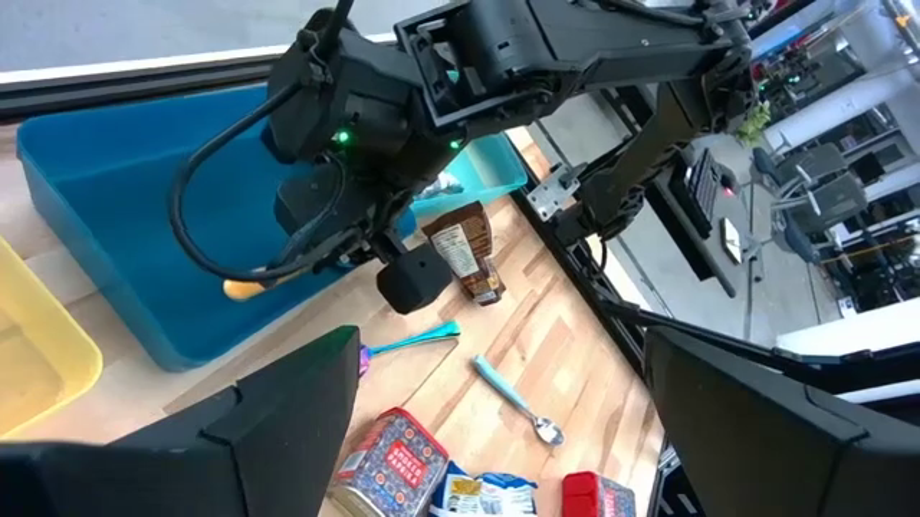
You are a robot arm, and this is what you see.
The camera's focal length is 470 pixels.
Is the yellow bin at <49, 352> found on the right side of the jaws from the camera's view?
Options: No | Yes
No
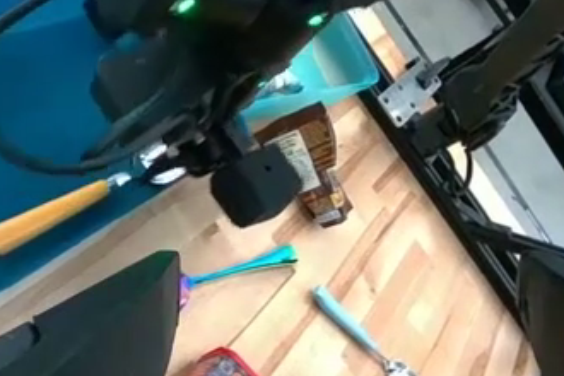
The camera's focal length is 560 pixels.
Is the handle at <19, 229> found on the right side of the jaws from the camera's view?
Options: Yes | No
No
